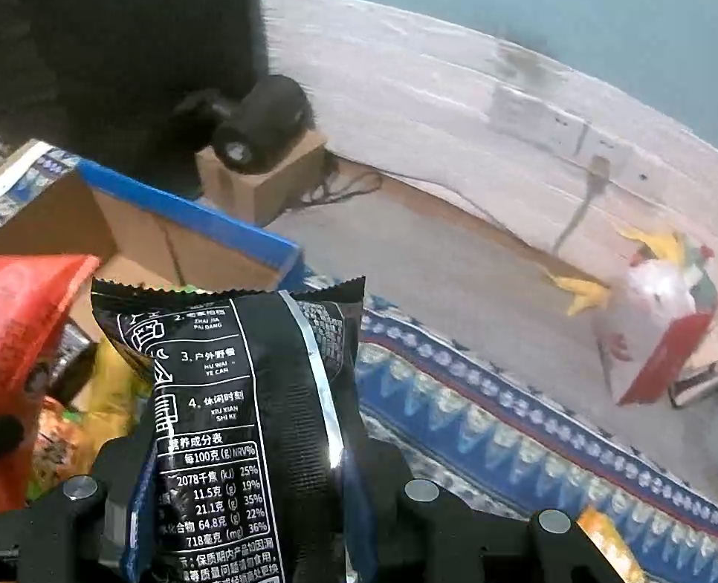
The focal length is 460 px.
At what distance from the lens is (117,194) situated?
322mm

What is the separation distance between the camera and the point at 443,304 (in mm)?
861

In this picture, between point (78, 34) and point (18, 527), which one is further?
point (78, 34)

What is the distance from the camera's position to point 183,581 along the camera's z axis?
7.3cm

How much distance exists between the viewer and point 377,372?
1.065 ft

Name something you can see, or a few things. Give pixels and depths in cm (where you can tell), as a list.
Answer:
- white plastic bag (650,314)
- small carton (270,187): 87.6 cm
- box (189,217): 29.6 cm
- black snack bag (241,440): 8.9 cm

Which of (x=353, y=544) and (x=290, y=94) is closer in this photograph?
(x=353, y=544)

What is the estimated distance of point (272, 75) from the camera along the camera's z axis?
0.903m

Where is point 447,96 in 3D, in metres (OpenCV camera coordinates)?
(0.177, -0.350, 0.781)

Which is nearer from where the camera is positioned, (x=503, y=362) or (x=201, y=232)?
(x=201, y=232)

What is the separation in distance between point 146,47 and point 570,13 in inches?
27.16

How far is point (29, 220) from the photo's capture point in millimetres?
294

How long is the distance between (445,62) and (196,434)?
0.801 metres

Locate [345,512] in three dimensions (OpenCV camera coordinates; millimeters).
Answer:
(-1, 46, 89)

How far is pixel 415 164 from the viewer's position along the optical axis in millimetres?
934

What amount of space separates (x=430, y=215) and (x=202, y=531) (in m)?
0.940

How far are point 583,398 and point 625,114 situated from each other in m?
0.492

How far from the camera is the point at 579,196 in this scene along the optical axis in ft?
2.539
